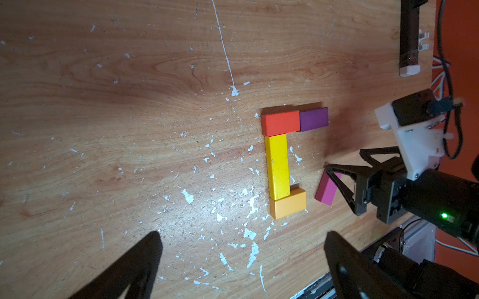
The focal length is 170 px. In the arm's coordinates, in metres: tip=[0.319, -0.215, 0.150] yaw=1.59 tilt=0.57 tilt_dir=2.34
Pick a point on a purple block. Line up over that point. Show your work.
Purple block: pixel (313, 118)
Spot straight below the gripper: (198, 178)
Gap right in the picture ≈ 0.175 m
Gap up in the picture ≈ 0.073 m
Picture right, in the arm's axes = (cos(yaw), sin(yaw)) = (cos(1.59), sin(1.59)) = (-0.019, 1.000)
Picture up, in the arm's axes = (-sin(yaw), cos(yaw)) = (-1.000, -0.019)
Move = gap right × picture right + gap up × picture up = 0.175 × (-0.019, 1.000) + 0.073 × (-1.000, -0.019) = (-0.076, 0.174) m
Goal = tip + move = (0.319, -0.215) + (-0.076, 0.174) = (0.243, -0.041) m
Distance to move = √((-0.076)² + 0.174²) = 0.190 m
Lined up already (within 0.02 m)? 0.190 ≥ 0.02, so no
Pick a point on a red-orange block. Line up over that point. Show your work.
Red-orange block: pixel (278, 123)
Spot straight below the gripper: (198, 178)
Gap right in the picture ≈ 0.110 m
Gap up in the picture ≈ 0.065 m
Picture right, in the arm's axes = (cos(yaw), sin(yaw)) = (cos(1.59), sin(1.59)) = (-0.019, 1.000)
Picture up, in the arm's axes = (-sin(yaw), cos(yaw)) = (-1.000, -0.019)
Move = gap right × picture right + gap up × picture up = 0.110 × (-0.019, 1.000) + 0.065 × (-1.000, -0.019) = (-0.067, 0.109) m
Goal = tip + move = (0.319, -0.215) + (-0.067, 0.109) = (0.252, -0.106) m
Distance to move = √((-0.067)² + 0.109²) = 0.128 m
Lined up already (within 0.02 m)? 0.128 ≥ 0.02, so no
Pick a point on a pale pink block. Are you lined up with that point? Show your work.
Pale pink block: pixel (326, 189)
Spot straight below the gripper: (198, 178)
Gap right in the picture ≈ 0.213 m
Gap up in the picture ≈ -0.040 m
Picture right, in the arm's axes = (cos(yaw), sin(yaw)) = (cos(1.59), sin(1.59)) = (-0.019, 1.000)
Picture up, in the arm's axes = (-sin(yaw), cos(yaw)) = (-1.000, -0.019)
Move = gap right × picture right + gap up × picture up = 0.213 × (-0.019, 1.000) + (-0.040) × (-1.000, -0.019) = (0.036, 0.214) m
Goal = tip + move = (0.319, -0.215) + (0.036, 0.214) = (0.355, -0.001) m
Distance to move = √(0.036² + 0.214²) = 0.217 m
Lined up (within 0.02 m)? 0.217 ≥ 0.02, so no
